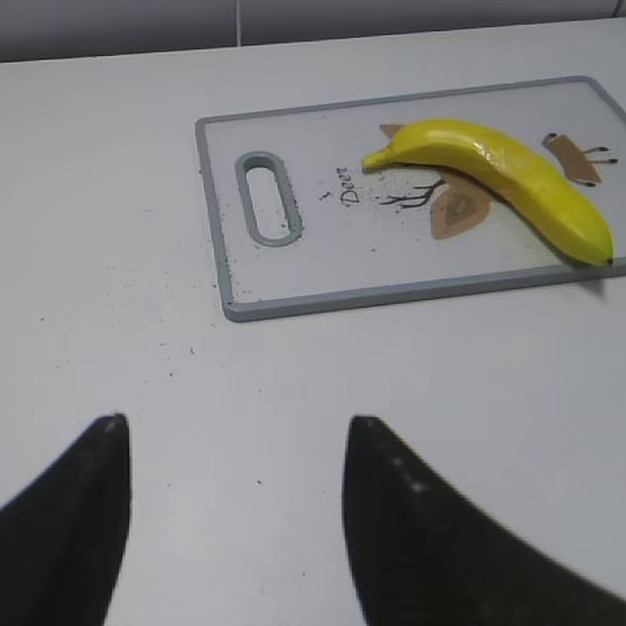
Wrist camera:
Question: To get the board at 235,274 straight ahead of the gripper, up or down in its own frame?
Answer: down

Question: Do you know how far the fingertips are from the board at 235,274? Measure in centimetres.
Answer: 33.4 cm

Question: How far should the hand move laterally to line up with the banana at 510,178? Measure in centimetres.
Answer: 20.1 cm to the right

